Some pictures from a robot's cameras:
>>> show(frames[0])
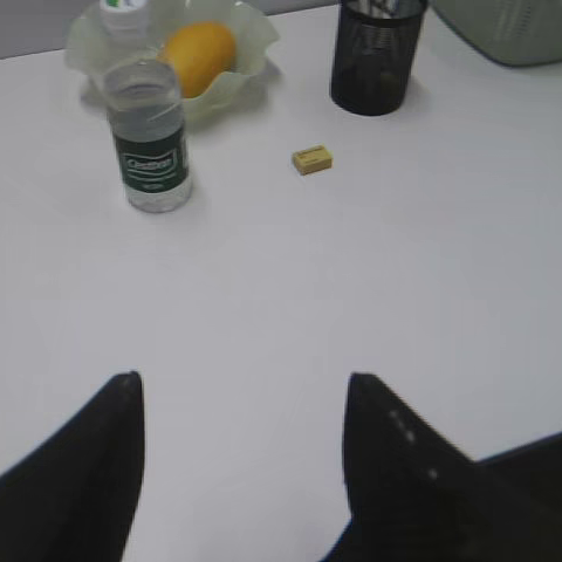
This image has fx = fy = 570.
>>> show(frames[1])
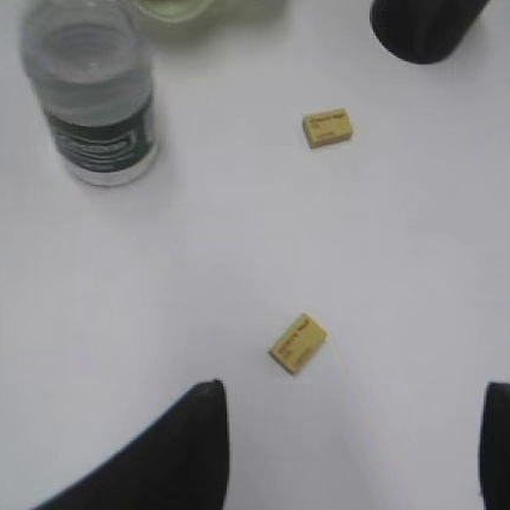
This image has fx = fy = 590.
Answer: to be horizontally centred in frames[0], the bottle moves right.
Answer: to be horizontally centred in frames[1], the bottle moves right.
